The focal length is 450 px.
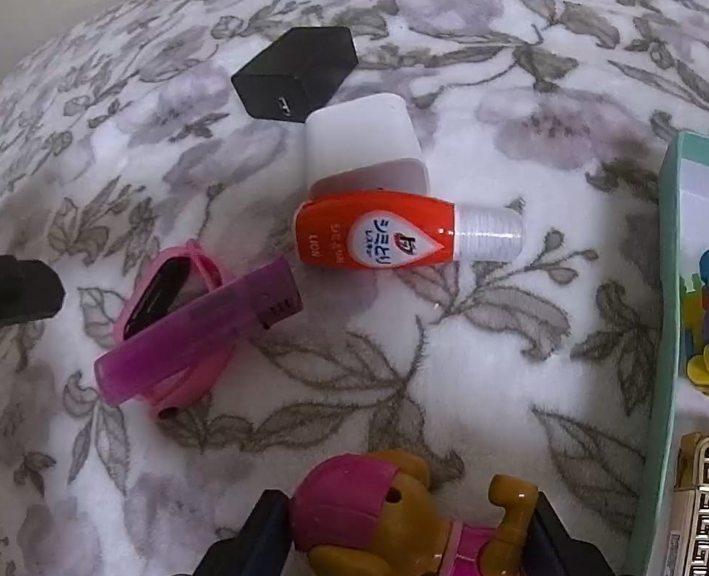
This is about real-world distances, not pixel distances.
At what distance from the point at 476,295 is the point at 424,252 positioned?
0.075 feet

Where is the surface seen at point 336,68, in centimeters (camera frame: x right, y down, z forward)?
(-1.1, -11.0, 20.5)

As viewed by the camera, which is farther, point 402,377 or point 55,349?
point 55,349

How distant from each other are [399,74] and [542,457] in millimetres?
186

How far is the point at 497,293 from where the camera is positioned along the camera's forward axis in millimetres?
145

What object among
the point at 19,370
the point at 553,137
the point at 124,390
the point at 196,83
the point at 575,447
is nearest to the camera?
the point at 575,447

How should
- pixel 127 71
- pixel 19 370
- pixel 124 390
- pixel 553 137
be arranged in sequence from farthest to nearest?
pixel 127 71
pixel 19 370
pixel 553 137
pixel 124 390

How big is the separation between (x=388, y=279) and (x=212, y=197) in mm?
98

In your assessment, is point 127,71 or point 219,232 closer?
point 219,232

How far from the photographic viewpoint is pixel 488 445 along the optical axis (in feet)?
0.404

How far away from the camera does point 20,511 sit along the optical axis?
0.155 metres

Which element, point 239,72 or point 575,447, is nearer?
point 575,447

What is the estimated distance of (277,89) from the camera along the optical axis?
195 mm

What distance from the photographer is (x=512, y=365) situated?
133mm

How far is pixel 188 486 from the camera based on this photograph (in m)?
0.140

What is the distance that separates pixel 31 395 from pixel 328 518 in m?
0.181

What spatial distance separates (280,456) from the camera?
138 millimetres

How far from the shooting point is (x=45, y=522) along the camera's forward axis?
0.148m

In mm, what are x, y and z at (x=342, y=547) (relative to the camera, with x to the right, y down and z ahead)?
(-4, 59, 91)

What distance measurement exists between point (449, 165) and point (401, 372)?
0.087 meters

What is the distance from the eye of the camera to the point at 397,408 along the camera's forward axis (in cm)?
13.5

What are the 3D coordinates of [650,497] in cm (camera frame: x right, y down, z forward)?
(7.7, 5.1, 8.9)
